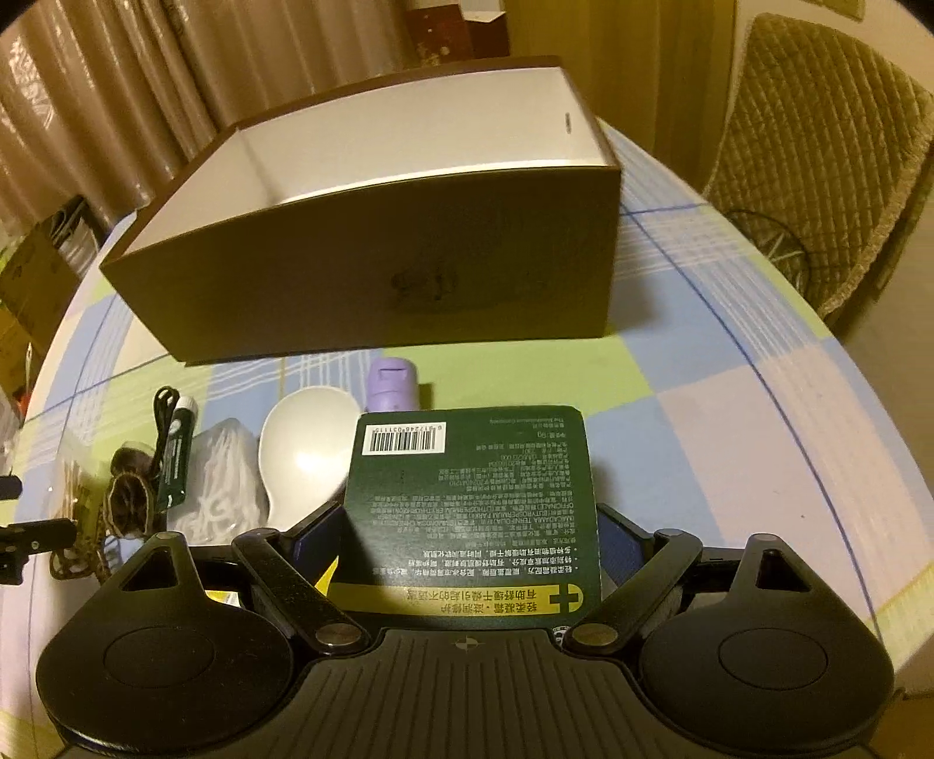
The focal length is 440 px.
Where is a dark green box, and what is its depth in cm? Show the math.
Location: (473, 496)
Endpoints: (346, 519), (597, 516)
Apparent size = √((597 - 346)² + (519 - 516)²) = 251 px
True size ≈ 7.3 cm
Depth = focal length · true size / apparent size = 440 · 7.3 / 251 = 12.8 cm
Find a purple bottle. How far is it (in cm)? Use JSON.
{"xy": [393, 385], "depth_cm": 23.1}
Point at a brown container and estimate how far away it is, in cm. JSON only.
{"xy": [380, 280], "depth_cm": 23.1}
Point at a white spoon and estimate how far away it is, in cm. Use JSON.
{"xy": [304, 444], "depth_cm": 22.4}
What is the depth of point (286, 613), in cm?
6.2
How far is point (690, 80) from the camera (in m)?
0.61
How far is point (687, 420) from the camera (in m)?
0.22
